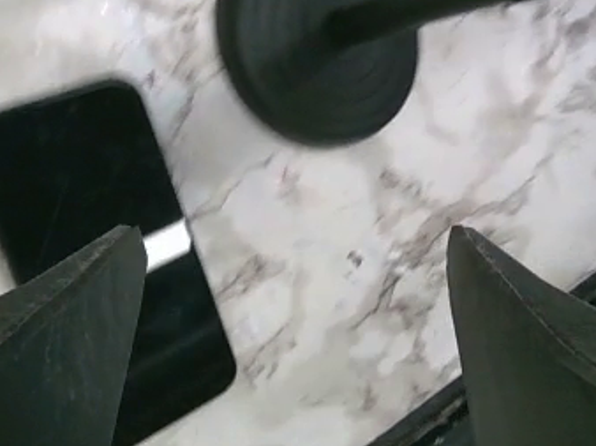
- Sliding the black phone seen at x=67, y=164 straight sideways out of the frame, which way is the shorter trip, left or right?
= left
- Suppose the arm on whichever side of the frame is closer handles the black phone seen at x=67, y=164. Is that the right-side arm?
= no
